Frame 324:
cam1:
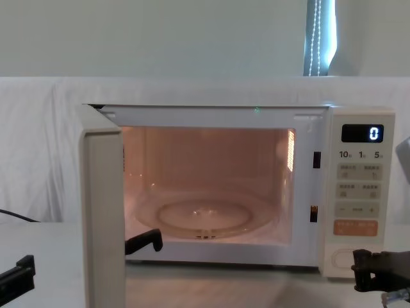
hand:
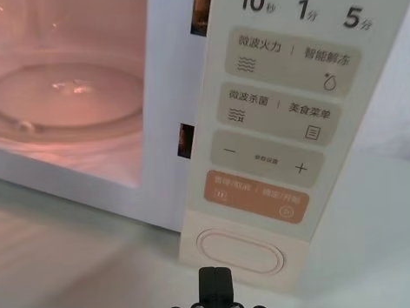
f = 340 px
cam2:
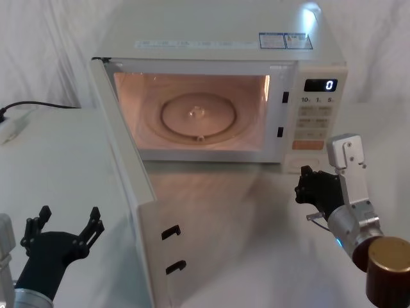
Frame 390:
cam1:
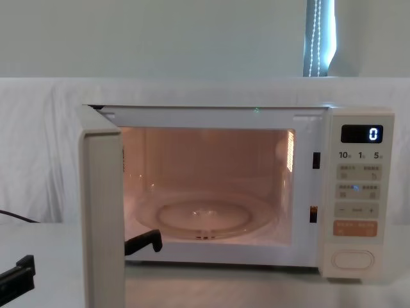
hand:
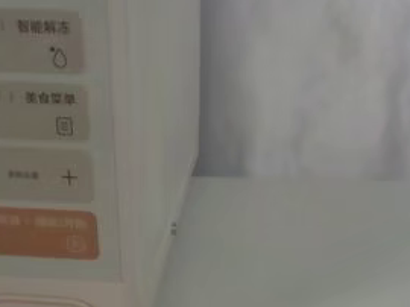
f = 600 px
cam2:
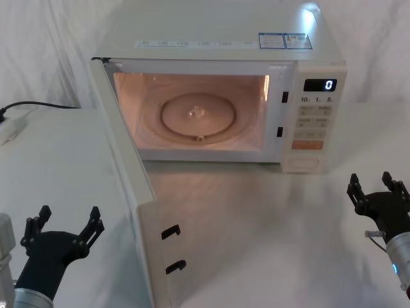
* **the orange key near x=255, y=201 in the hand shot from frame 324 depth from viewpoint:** 7.8 inches.
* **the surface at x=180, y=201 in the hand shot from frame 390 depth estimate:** 16.9 inches.
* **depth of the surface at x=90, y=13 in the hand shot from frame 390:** 8.5 inches.
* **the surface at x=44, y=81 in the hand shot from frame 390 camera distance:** 8.9 inches.
